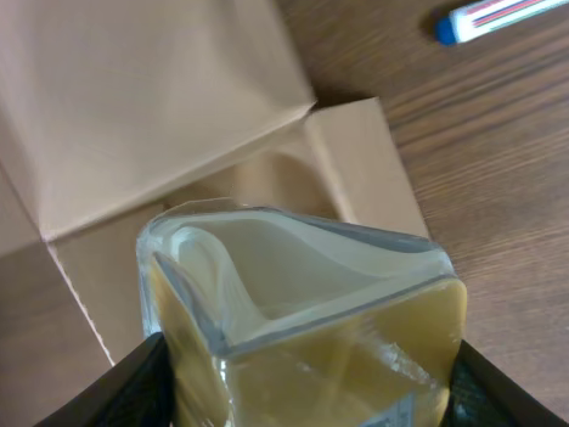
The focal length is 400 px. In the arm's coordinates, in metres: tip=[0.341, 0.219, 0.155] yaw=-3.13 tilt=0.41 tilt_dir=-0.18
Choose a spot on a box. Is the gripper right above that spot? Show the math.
Box: pixel (118, 105)
Where the gripper would land: (415, 179)
Error right in the image: about -0.120 m
Error up in the image: about 0.047 m
Image right, in the arm's axes = (cos(yaw), sin(yaw)) = (cos(-3.13), sin(-3.13)) = (-1.000, -0.012)
Image up, in the arm's axes = (-sin(yaw), cos(yaw)) = (0.012, -1.000)
Move = error right * image right + error up * image up = -0.120 * (-1.000, -0.012) + 0.047 * (0.012, -1.000) = (0.121, -0.046) m
Goal = tip + move = (0.341, 0.219) + (0.121, -0.046) = (0.462, 0.173) m
Distance to move = sqrt(0.121^2 + (-0.046)^2) = 0.129 m
Lined up (within 0.02 m)? 0.129 >= 0.02, so no
